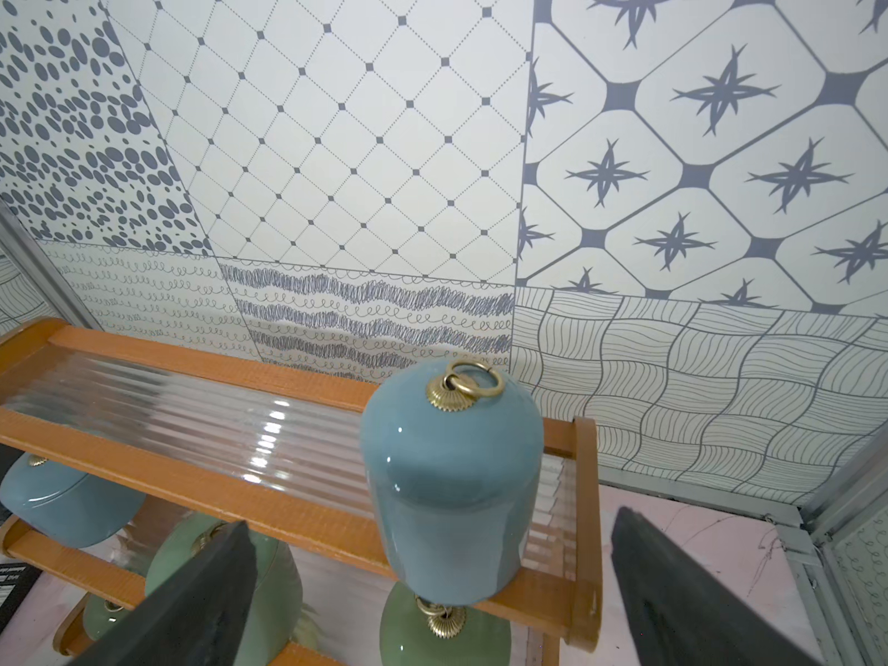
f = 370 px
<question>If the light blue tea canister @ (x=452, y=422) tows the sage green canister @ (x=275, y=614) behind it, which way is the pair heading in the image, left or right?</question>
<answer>right</answer>
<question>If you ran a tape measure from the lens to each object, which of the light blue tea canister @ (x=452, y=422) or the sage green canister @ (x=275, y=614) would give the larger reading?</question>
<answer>the sage green canister</answer>
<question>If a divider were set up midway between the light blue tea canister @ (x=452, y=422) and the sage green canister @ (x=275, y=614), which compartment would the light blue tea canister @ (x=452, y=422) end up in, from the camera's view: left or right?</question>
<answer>right</answer>
